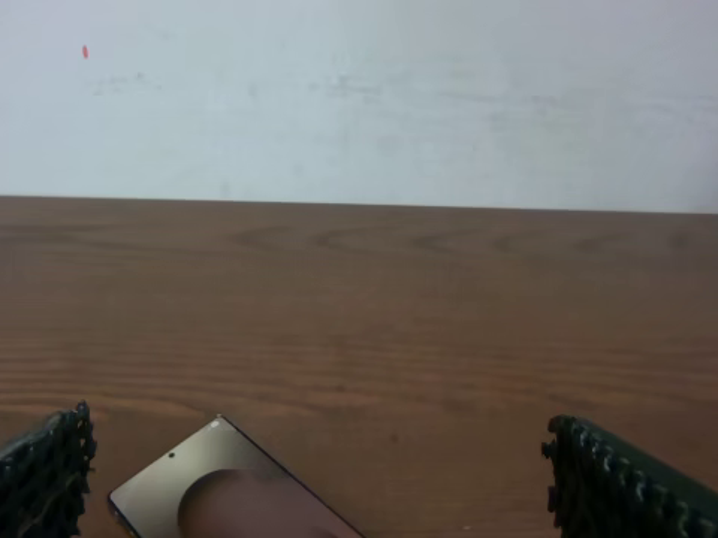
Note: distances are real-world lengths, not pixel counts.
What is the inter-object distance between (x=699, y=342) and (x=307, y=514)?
377 mm

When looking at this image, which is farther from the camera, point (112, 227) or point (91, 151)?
point (91, 151)

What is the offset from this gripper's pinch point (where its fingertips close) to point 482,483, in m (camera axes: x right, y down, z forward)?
(0.078, 0.091, 0.191)

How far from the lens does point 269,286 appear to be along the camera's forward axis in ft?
1.445

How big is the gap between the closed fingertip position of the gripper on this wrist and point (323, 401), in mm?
240

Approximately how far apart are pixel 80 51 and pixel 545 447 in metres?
0.558

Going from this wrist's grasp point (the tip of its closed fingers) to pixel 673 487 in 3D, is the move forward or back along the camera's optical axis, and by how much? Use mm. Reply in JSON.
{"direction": "back", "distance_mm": 27}

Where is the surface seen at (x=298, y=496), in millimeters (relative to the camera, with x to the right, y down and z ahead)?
(-32, 120, 253)

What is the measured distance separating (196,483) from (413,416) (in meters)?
0.143

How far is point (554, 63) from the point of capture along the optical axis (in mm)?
578

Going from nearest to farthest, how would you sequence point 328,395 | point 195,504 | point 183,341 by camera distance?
1. point 195,504
2. point 328,395
3. point 183,341

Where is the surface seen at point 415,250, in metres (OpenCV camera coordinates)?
(0.060, -0.020, 0.531)

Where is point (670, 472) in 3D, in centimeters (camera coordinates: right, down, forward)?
(4.5, 3.0, 7.2)

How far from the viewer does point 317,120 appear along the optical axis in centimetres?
56.8

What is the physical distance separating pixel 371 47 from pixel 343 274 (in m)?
0.260

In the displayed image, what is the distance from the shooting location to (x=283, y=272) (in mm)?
464

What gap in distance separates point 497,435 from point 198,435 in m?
0.188

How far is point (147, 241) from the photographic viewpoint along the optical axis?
0.488m

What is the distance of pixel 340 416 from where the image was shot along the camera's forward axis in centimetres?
31.7

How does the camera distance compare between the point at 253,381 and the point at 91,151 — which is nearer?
the point at 253,381

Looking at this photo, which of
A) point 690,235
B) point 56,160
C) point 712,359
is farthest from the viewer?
point 690,235

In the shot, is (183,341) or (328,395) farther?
(183,341)

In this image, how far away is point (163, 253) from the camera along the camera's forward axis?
47.1 cm

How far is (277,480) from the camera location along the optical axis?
259 mm

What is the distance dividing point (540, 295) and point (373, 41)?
32.3cm

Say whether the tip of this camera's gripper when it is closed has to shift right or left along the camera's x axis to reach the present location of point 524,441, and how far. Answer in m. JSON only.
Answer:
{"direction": "right", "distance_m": 0.112}

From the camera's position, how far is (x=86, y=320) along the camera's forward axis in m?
0.370
